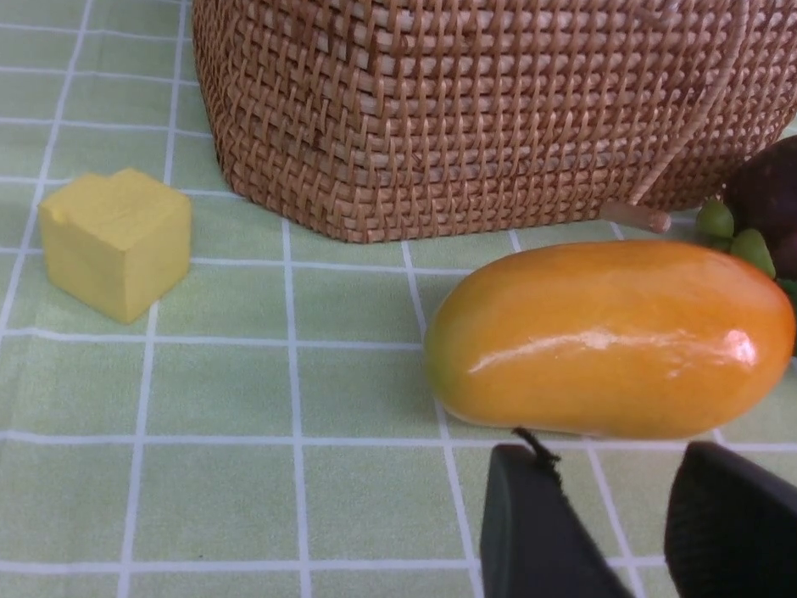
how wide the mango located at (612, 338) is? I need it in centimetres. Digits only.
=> 6.1
